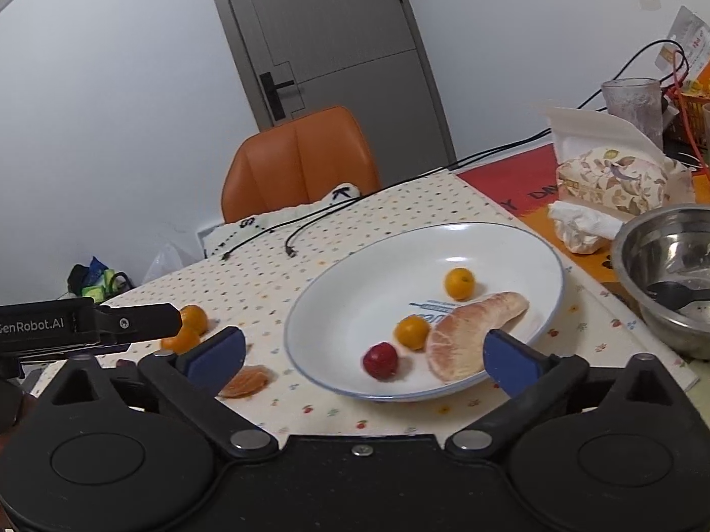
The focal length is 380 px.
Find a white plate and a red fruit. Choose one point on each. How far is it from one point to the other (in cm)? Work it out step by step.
White plate: at (352, 291), depth ≈ 33.9 cm
Red fruit: at (381, 360), depth ≈ 23.7 cm
Difference in the image plane ≈ 3.9 cm
Depth difference = 33.9 - 23.7 = 10.2 cm
Straight-line distance = √(difference in the image plane² + depth difference²) = √(3.9² + 10.2²) = 10.9 cm
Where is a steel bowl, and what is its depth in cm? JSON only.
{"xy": [676, 260], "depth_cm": 20.8}
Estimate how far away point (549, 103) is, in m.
0.96
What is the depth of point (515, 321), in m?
0.25
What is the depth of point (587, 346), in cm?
20.8
